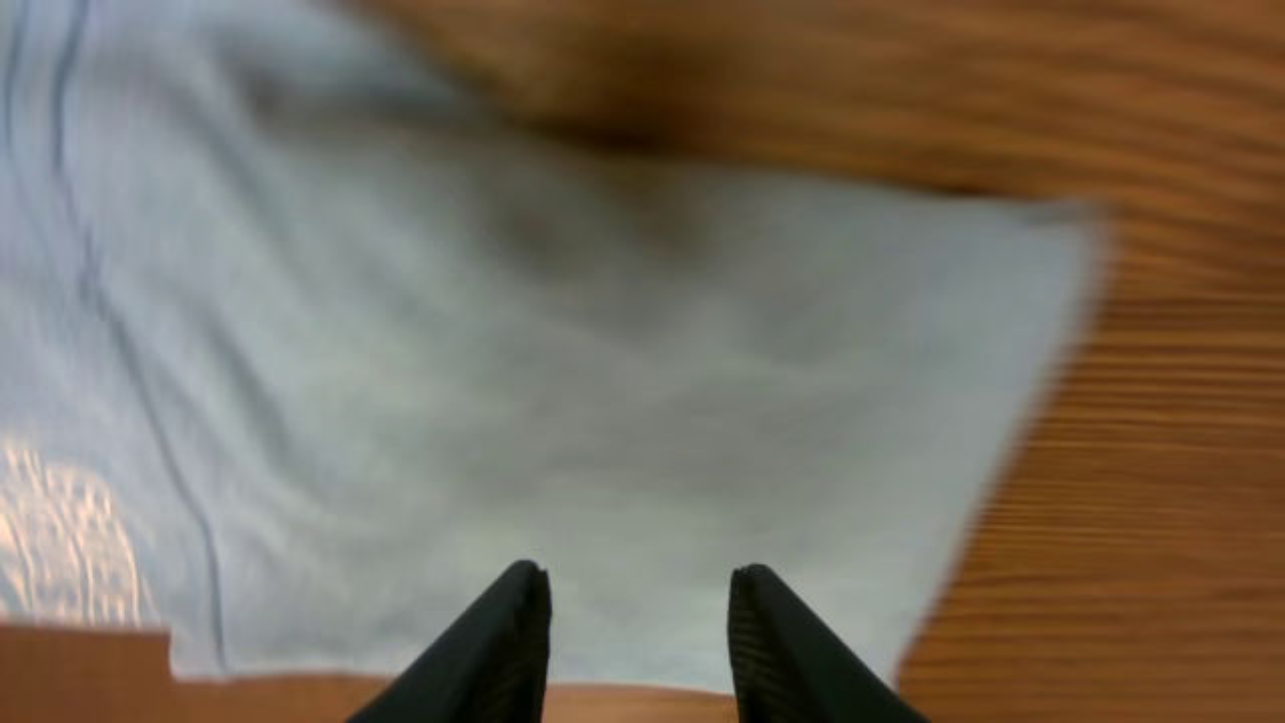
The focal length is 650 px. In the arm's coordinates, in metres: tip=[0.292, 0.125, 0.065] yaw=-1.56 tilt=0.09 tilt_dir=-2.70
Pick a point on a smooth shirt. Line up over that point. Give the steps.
Smooth shirt: at (563, 344)
Where the gripper would land: (627, 352)
Error right in the image ≈ -0.016 m
Error up in the image ≈ 0.002 m
Image right, in the arm's axes = (cos(yaw), sin(yaw)) = (cos(-1.56), sin(-1.56)) = (0.011, -1.000)
Image up, in the arm's axes = (-sin(yaw), cos(yaw)) = (1.000, 0.011)
Move = error right × image right + error up × image up = -0.016 × (0.011, -1.000) + 0.002 × (1.000, 0.011) = (0.002, 0.016) m
New position = tip + move = (0.292, 0.125) + (0.002, 0.016) = (0.294, 0.141) m
Distance to move = √(0.002² + 0.016²) = 0.016 m
Lined up to begin with (within 0.02 m)? 0.016 < 0.02, so yes
